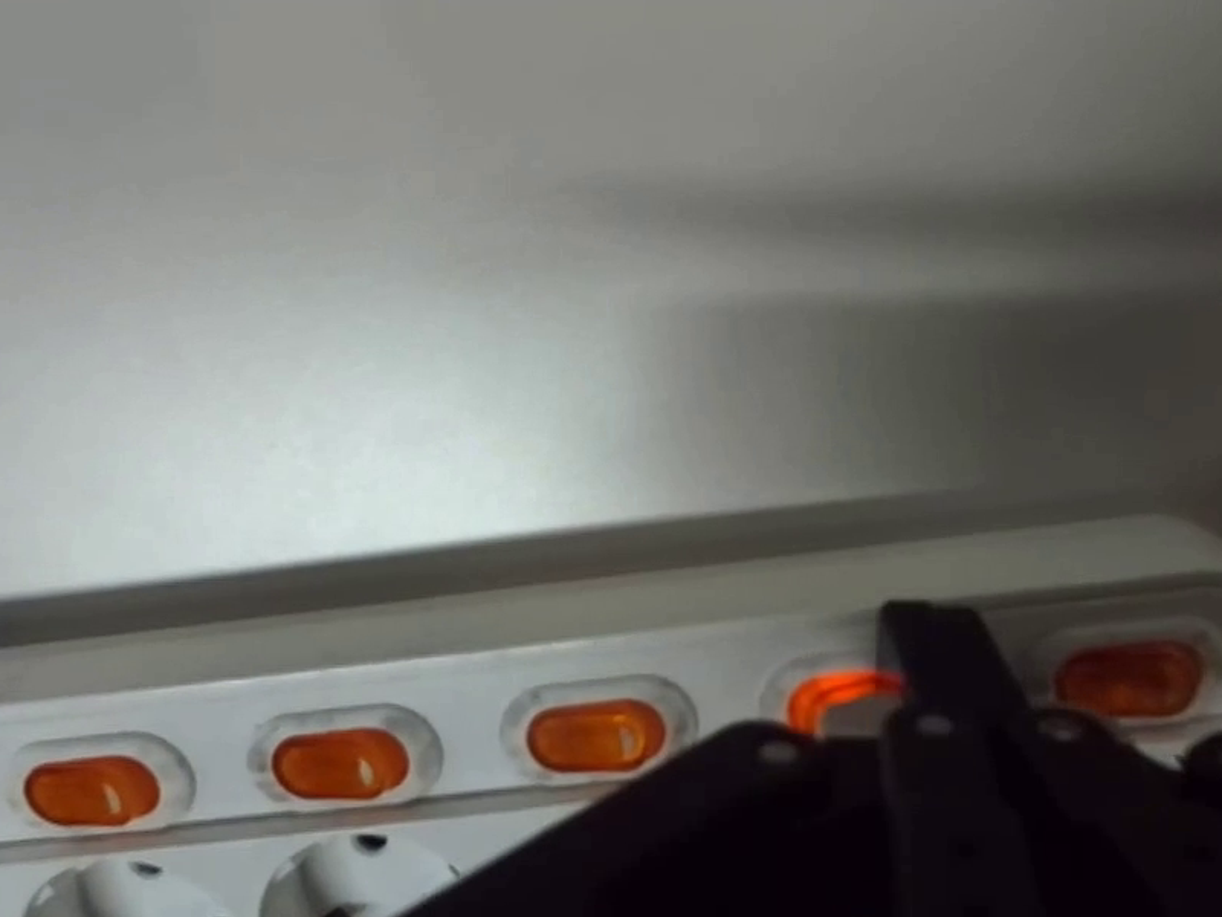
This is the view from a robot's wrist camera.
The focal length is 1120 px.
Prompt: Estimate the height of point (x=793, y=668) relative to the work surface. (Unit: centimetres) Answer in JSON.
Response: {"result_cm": 3.4}

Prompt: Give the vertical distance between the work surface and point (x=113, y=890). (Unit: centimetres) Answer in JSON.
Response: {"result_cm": 2.3}

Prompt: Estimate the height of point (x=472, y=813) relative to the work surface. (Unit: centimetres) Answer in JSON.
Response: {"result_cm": 3.8}

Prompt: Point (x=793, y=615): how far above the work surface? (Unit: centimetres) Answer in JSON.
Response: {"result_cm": 3.3}

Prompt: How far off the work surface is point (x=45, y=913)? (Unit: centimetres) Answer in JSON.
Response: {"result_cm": 3.3}

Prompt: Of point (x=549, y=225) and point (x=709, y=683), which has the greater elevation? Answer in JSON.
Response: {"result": "point (x=709, y=683)"}

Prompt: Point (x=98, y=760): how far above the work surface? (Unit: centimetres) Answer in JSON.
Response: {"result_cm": 3.6}

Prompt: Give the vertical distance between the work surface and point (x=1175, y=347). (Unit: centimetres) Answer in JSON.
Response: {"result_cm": 0.0}

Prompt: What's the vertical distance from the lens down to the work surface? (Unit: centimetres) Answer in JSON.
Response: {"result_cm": 19.6}

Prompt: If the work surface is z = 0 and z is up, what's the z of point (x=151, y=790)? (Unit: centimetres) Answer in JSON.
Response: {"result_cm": 3.6}

